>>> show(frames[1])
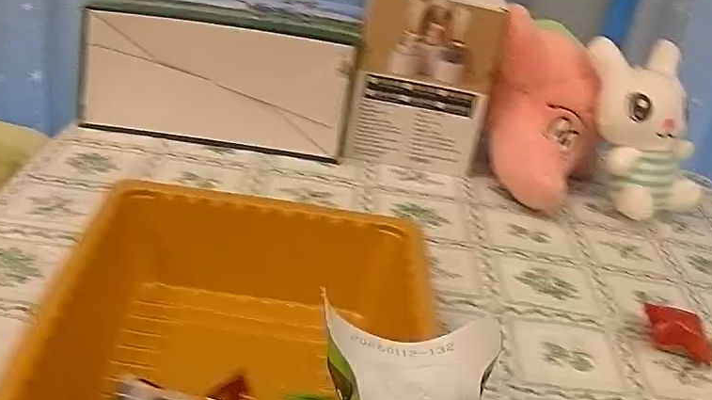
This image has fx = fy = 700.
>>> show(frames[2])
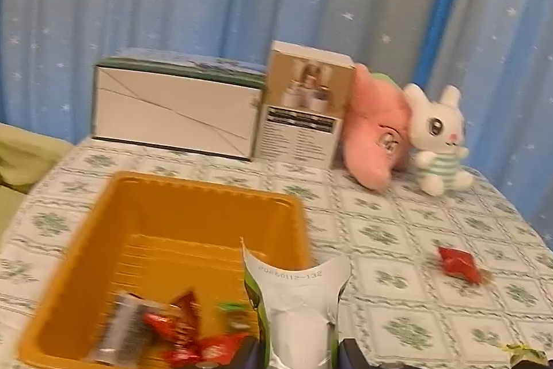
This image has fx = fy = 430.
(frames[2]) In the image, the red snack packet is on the right.
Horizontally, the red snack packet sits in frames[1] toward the right.
